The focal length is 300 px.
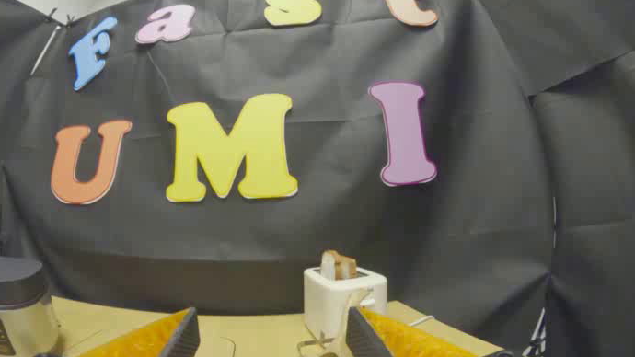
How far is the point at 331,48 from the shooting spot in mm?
848

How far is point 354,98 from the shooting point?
795 mm

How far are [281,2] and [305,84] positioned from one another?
1.381 feet

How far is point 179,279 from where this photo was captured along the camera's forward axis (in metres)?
0.671

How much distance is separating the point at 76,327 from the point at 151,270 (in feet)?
0.909

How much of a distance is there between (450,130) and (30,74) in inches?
65.73

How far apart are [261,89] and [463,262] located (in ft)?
2.497

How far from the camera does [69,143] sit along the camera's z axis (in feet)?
2.469

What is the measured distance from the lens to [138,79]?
0.816m

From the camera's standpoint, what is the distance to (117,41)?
2.827 feet

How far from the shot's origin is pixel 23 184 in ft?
2.272

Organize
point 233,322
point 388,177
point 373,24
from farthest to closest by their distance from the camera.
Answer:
point 373,24
point 388,177
point 233,322

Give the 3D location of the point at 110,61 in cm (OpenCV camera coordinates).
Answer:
(-72.0, -51.4, 83.8)

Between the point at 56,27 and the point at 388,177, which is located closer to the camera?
the point at 388,177

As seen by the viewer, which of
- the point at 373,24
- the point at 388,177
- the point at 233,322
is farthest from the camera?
the point at 373,24

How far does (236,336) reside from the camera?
538 mm

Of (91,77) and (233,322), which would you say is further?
(91,77)

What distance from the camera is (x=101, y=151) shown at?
75.2 centimetres

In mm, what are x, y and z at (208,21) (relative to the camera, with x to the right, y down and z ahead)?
(-349, -637, 882)

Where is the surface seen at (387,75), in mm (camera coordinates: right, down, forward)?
(208, -330, 804)

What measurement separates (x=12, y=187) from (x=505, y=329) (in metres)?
1.754

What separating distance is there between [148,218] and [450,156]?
2.705ft

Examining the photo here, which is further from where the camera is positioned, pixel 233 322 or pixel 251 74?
pixel 251 74
